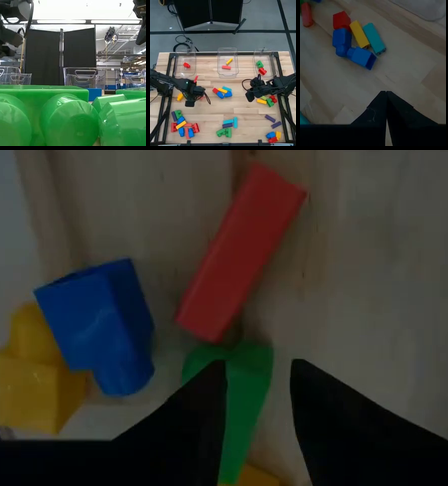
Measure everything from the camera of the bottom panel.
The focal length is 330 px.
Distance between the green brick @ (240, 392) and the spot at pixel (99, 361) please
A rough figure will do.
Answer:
I get 6 centimeters.
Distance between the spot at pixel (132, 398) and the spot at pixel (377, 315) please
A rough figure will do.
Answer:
I get 14 centimeters.
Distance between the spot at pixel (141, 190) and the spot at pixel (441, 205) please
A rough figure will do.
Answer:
I get 13 centimeters.
